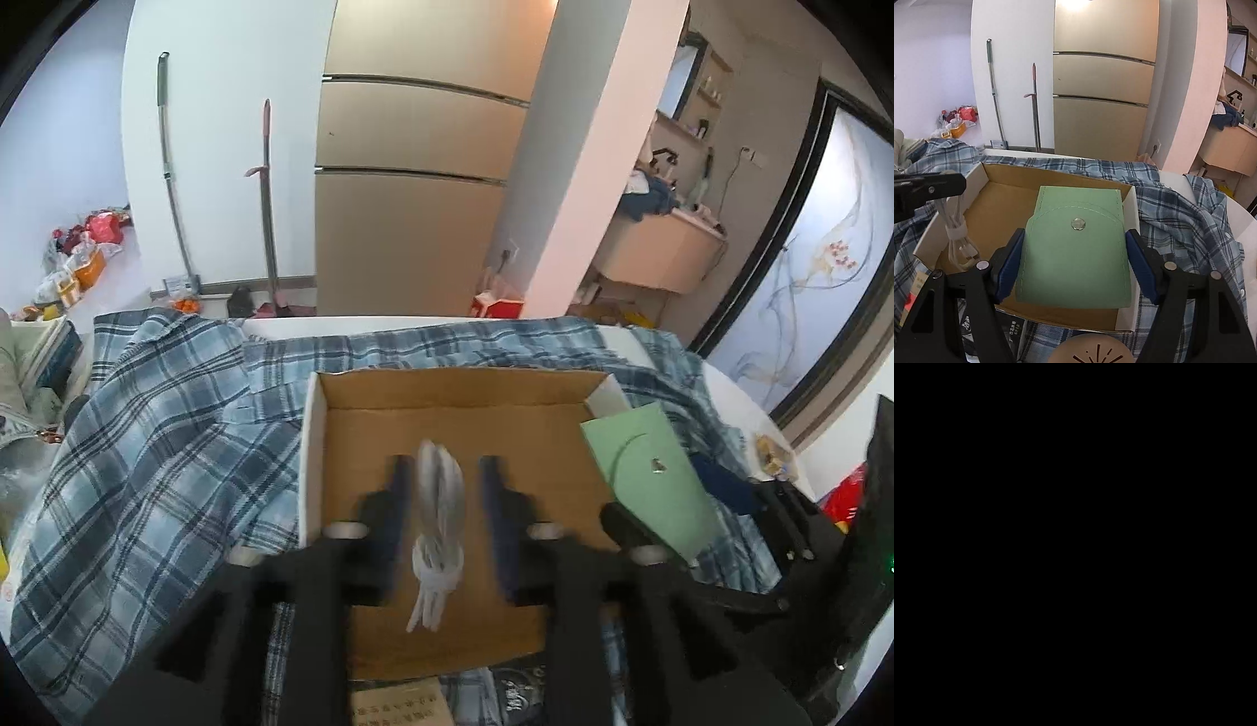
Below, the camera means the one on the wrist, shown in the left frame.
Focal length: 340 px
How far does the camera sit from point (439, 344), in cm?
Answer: Around 31.5 centimeters.
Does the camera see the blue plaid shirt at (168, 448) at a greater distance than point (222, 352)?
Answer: no
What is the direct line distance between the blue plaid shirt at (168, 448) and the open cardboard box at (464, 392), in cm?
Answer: Around 22.0 centimeters, point to point.
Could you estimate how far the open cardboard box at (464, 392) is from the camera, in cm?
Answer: Approximately 25.9 centimeters.
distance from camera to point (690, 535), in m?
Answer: The depth is 0.134 meters.
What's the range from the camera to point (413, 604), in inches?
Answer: Roughly 6.4 inches from the viewpoint.
